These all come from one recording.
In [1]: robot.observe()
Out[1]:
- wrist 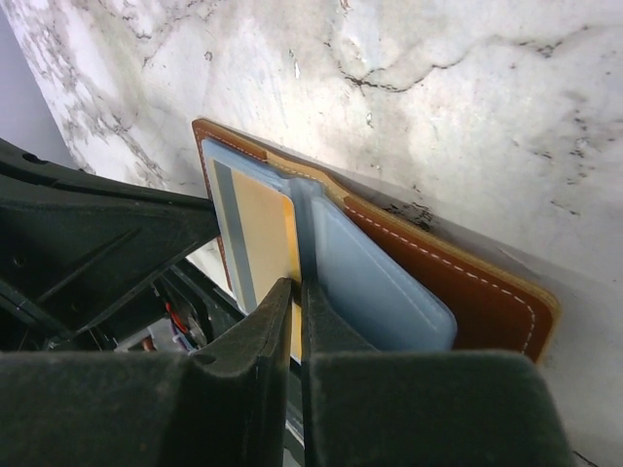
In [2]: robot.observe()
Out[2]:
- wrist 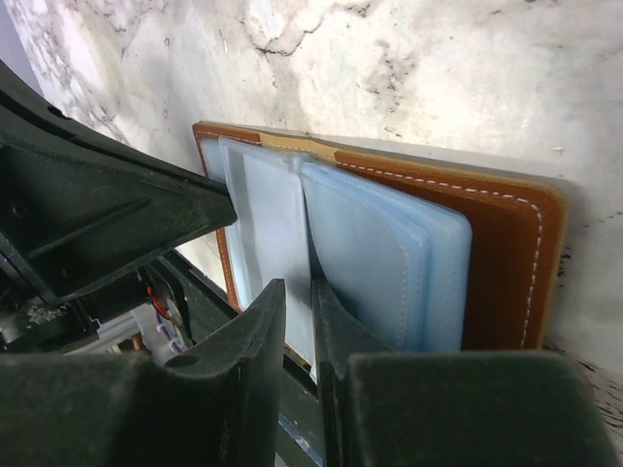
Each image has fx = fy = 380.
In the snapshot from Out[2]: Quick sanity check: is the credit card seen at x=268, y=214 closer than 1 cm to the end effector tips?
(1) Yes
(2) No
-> 2
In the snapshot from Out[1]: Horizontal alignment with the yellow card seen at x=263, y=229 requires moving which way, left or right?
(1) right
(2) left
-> 2
